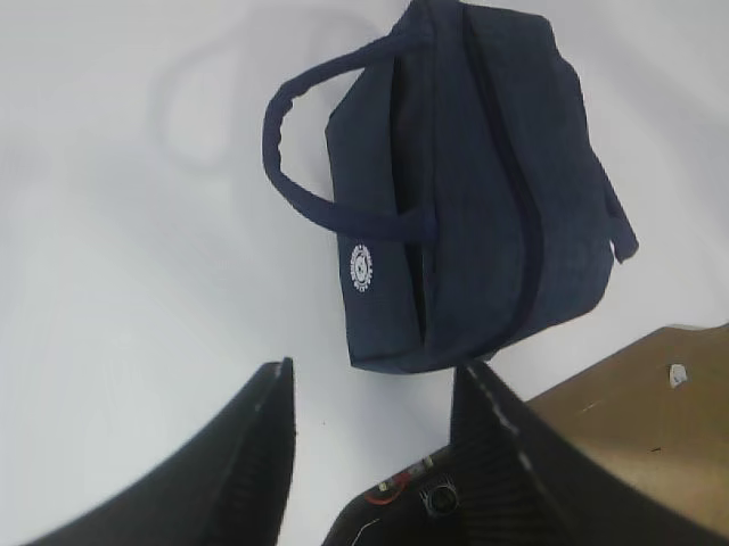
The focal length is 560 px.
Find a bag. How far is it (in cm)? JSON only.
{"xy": [476, 216], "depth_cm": 29.2}
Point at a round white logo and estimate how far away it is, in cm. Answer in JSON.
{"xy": [360, 262], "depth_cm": 39.3}
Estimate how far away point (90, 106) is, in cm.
47.6
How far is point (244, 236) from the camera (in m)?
0.465
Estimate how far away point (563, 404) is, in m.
0.472
